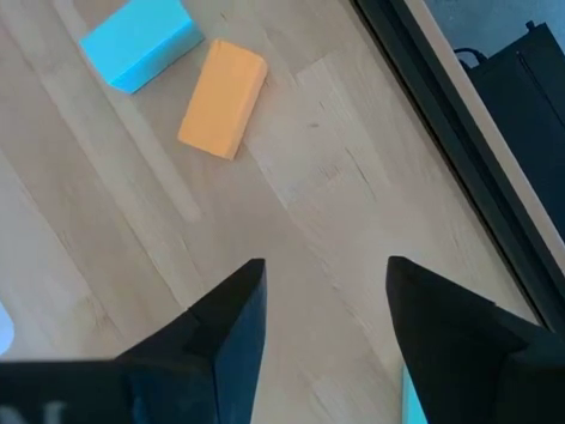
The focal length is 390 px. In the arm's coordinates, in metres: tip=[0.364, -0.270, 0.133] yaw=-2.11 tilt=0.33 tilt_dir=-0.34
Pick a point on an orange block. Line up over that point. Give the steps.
Orange block: pixel (223, 98)
Where the gripper would land: (317, 236)
Error right in the picture ~ -0.054 m
Error up in the picture ~ 0.080 m
Picture right, in the arm's axes = (cos(yaw), sin(yaw)) = (cos(-2.11), sin(-2.11)) = (-0.513, -0.858)
Picture up, in the arm's axes = (-sin(yaw), cos(yaw)) = (0.858, -0.513)
Move = error right * picture right + error up * picture up = -0.054 * (-0.513, -0.858) + 0.080 * (0.858, -0.513) = (0.096, 0.005) m
New position = tip + move = (0.364, -0.270) + (0.096, 0.005) = (0.460, -0.265) m
Distance to move = sqrt(0.096**2 + 0.005**2) = 0.096 m
Lined up before moving (within 0.02 m)? 0.096 >= 0.02, so no
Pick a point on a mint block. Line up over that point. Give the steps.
Mint block: pixel (138, 44)
Where the gripper would land: (317, 236)
Error right in the picture ~ -0.103 m
Error up in the picture ~ 0.111 m
Picture right, in the arm's axes = (cos(yaw), sin(yaw)) = (cos(-2.11), sin(-2.11)) = (-0.513, -0.858)
Picture up, in the arm's axes = (-sin(yaw), cos(yaw)) = (0.858, -0.513)
Move = error right * picture right + error up * picture up = -0.103 * (-0.513, -0.858) + 0.111 * (0.858, -0.513) = (0.148, 0.031) m
New position = tip + move = (0.364, -0.270) + (0.148, 0.031) = (0.512, -0.239) m
Distance to move = sqrt(0.148**2 + 0.031**2) = 0.151 m
Lined up before moving (within 0.02 m)? 0.151 >= 0.02, so no
